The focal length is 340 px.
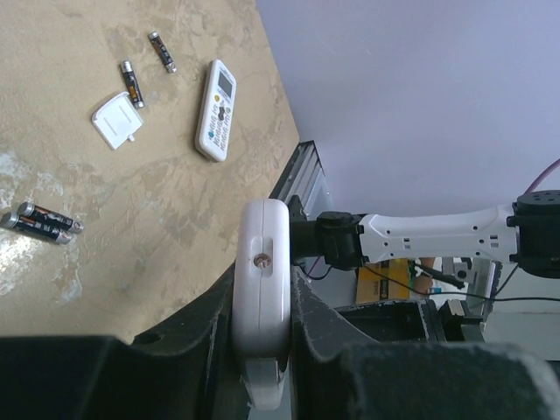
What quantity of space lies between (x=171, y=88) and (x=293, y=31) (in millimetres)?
372

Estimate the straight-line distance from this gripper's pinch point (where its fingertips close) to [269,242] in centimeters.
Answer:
4.6

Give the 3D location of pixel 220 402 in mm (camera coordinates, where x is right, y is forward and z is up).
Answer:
(-16, 84, -47)

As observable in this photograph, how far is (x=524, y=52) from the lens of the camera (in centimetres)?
57.8

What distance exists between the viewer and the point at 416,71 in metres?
0.64

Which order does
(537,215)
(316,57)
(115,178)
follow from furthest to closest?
(316,57) > (537,215) > (115,178)

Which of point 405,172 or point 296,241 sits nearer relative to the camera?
point 296,241

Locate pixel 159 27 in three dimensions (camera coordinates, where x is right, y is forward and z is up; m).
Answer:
(-0.139, 0.372, 0.204)

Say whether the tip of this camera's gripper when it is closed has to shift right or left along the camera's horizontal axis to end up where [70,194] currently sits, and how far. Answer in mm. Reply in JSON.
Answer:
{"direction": "left", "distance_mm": 159}

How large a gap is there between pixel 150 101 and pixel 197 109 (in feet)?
0.26

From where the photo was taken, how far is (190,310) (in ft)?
0.30

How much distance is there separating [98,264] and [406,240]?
37.7cm

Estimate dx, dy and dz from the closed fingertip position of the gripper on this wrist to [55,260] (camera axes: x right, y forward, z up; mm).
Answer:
(-160, 99, -10)

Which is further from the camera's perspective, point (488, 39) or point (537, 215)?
point (488, 39)

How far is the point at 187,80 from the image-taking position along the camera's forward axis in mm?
408

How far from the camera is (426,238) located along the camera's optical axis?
458 millimetres

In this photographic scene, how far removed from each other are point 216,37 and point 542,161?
2.203 ft

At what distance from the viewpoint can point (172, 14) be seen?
0.40 metres

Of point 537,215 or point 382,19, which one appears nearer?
point 537,215

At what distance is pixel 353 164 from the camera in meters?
0.81

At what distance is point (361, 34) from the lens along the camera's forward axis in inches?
24.65

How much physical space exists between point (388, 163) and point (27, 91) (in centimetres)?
68.3

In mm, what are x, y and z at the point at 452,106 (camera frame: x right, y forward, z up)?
(327, 663, 208)

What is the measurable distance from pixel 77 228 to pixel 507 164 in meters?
0.78

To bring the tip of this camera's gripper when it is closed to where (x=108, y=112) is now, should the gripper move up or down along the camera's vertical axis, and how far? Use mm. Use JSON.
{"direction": "up", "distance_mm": 113}

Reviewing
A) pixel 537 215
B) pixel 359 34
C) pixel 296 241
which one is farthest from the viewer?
pixel 359 34

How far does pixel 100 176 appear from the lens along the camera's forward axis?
287mm
